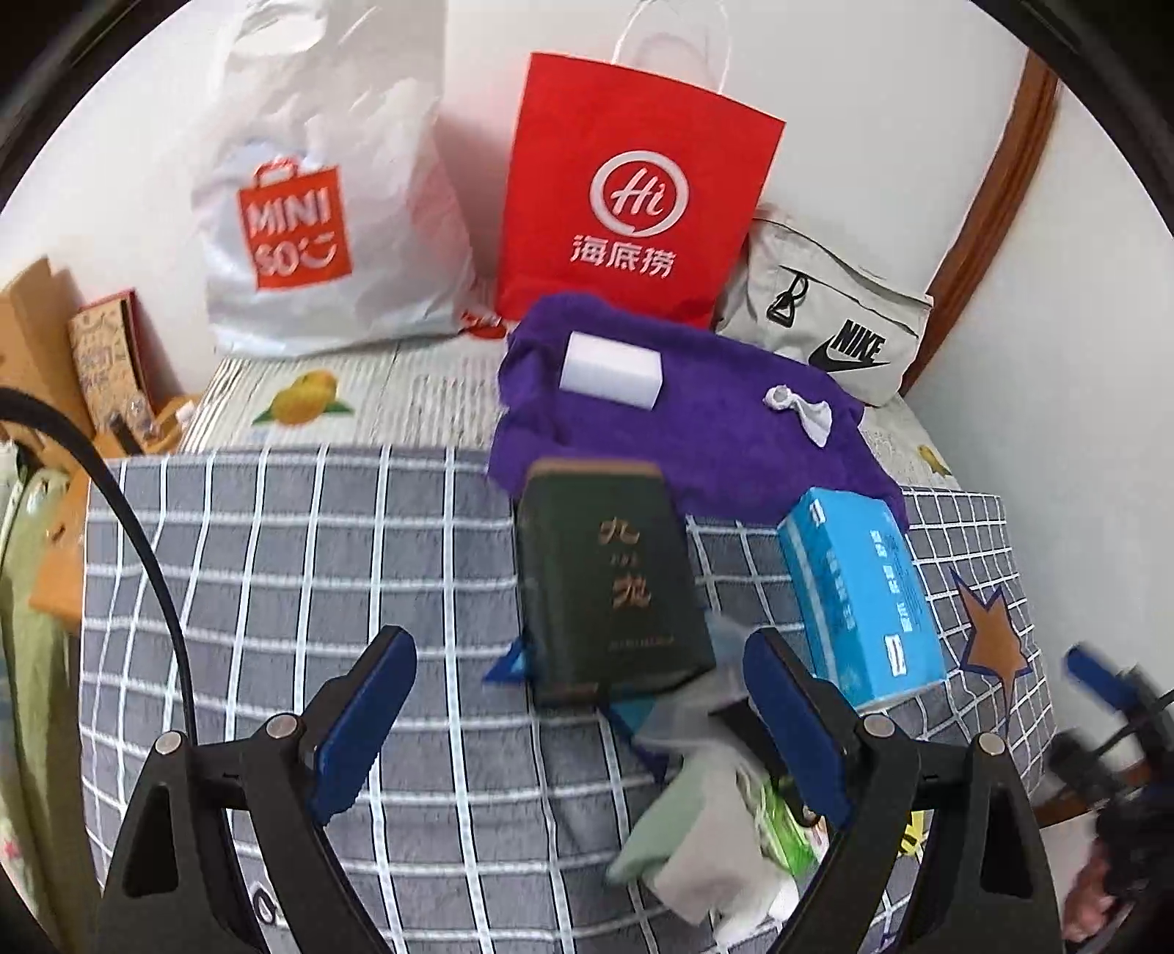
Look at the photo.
**What would a ruler say the white sponge block is, lengthwise? (in centimeters) Leave out the unit.**
8.1

**camera to the grey checked cloth distance pls
(in centimeters) Leave out the unit.**
17.9

**which is deeper the red paper bag at pixel (637, 177) or the grey Nike bag at pixel (792, 299)**
grey Nike bag

